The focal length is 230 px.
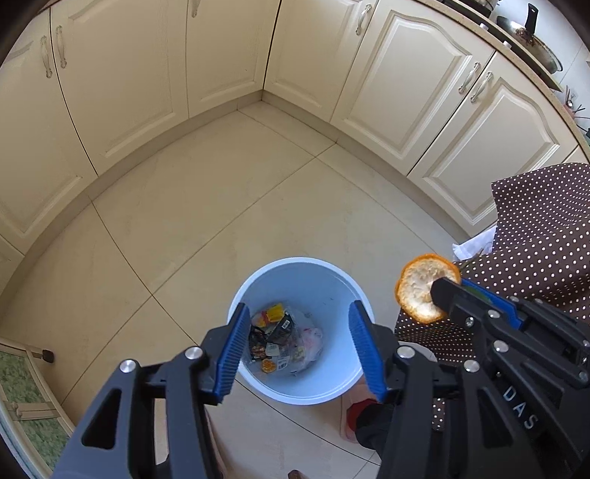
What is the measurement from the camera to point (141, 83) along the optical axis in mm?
496

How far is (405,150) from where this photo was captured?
0.798 meters

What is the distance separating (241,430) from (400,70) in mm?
1189

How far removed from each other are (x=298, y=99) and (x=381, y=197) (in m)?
0.583

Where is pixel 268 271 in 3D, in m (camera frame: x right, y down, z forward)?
(-0.043, 0.053, 0.381)

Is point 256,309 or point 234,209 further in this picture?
point 234,209

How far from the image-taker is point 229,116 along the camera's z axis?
3.171ft

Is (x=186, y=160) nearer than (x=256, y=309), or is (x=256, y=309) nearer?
(x=256, y=309)

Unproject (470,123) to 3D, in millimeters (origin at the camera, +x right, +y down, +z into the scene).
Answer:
(584, -396, 547)

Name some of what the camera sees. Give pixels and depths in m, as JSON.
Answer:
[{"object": "bin", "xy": [301, 331], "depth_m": 0.564}, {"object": "peel", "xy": [421, 295], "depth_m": 0.127}, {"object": "floor", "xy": [205, 222], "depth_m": 0.686}]

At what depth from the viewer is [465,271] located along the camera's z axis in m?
0.272

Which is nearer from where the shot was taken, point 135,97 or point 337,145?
point 135,97

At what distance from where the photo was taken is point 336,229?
2.549 feet

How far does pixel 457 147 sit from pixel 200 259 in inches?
36.65

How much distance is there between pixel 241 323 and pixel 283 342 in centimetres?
49.2

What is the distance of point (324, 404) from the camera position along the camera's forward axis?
507 mm

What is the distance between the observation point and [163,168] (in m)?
0.751

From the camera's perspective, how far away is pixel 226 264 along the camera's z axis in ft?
2.096
